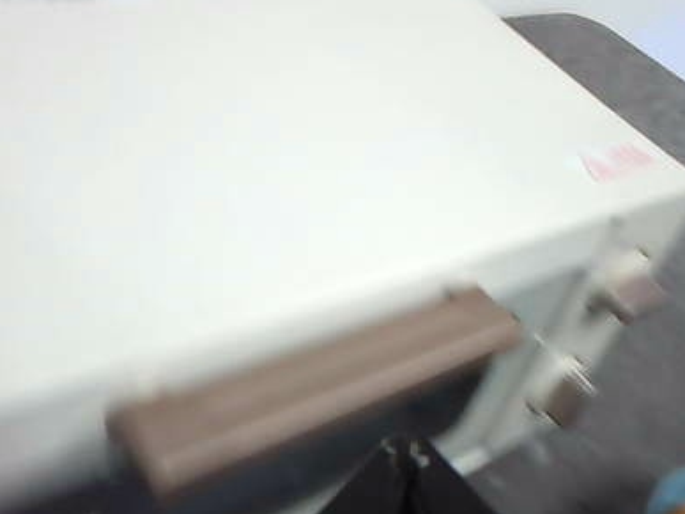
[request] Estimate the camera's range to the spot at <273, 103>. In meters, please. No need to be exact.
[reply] Looks like 0.33 meters.
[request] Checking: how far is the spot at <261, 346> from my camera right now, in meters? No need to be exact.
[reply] It's roughly 0.24 meters from the lens.
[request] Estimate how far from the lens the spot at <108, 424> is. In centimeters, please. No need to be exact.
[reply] Somewhere near 22 centimeters.
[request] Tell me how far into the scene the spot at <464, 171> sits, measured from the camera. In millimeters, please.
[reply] Depth: 323 millimeters.
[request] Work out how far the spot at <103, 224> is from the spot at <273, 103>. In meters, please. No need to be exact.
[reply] They're about 0.10 meters apart.
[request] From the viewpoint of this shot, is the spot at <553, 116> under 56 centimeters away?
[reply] Yes
